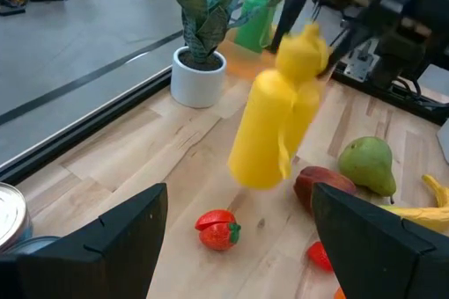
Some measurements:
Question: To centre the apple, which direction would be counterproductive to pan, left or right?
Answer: left

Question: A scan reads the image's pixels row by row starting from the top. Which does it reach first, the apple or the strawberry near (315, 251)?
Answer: the apple

